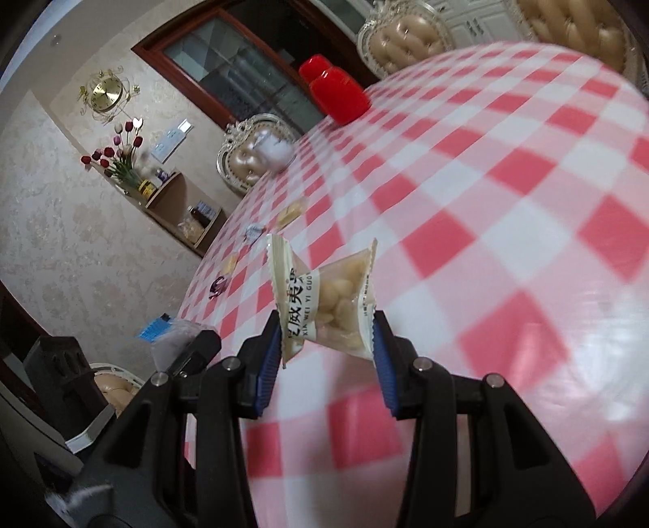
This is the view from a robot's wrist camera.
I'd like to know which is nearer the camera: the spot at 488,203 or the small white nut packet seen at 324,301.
small white nut packet seen at 324,301
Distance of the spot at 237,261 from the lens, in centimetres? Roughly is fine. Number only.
56
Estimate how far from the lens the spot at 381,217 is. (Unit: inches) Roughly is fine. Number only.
11
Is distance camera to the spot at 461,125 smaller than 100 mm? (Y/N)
N
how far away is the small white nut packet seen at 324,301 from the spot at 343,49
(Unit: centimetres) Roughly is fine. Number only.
268
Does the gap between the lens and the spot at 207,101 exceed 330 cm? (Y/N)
N
